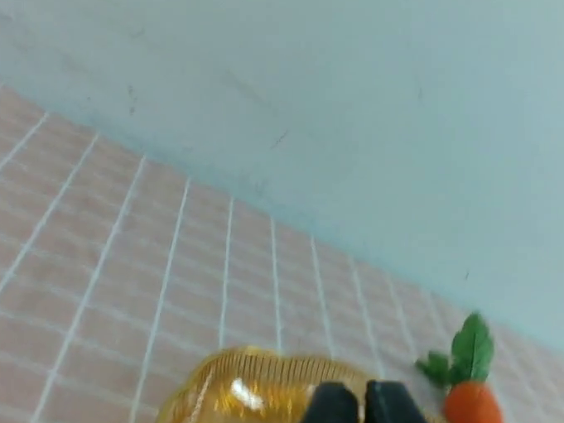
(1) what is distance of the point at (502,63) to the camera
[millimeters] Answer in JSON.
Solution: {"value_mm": 655}
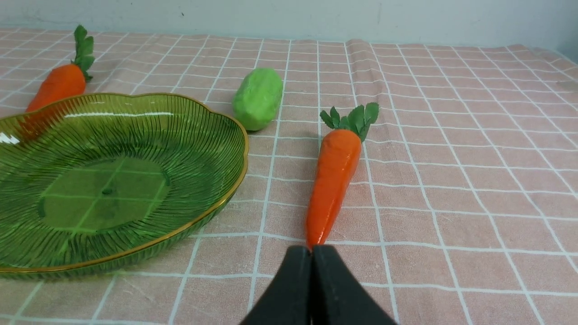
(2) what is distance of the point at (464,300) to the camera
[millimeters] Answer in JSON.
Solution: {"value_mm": 281}
